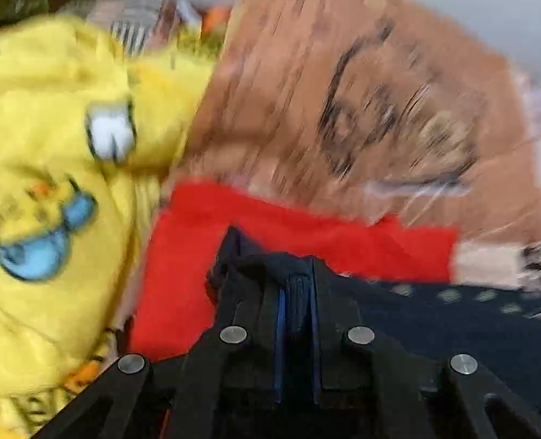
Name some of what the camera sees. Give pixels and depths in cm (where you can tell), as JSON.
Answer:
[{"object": "yellow fleece garment", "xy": [27, 184], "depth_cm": 17.1}, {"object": "red cloth", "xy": [297, 234], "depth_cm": 23.2}, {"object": "navy garment", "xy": [485, 324]}, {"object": "orange-brown printed cloth", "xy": [351, 82], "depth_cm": 29.1}]

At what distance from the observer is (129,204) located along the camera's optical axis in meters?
0.216

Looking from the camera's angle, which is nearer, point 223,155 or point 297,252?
point 297,252

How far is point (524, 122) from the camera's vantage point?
1.162 ft

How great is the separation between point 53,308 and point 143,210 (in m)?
0.106

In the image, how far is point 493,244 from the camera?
278 millimetres

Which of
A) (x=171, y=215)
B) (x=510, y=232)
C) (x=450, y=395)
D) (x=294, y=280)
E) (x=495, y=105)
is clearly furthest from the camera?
(x=495, y=105)

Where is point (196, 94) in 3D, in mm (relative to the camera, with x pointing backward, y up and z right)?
(-263, 105, -64)

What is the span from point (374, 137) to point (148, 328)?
27.1cm

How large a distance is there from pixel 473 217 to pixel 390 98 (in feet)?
0.502

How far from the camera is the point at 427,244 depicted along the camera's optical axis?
241mm

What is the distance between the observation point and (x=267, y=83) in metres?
0.262

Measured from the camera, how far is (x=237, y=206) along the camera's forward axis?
237mm

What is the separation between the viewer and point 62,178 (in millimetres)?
177

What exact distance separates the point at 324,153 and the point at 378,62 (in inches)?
4.43

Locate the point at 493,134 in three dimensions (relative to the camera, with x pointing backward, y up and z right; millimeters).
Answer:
(-349, 105, 288)

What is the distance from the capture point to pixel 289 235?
22.8 cm

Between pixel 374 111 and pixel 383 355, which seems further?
pixel 374 111
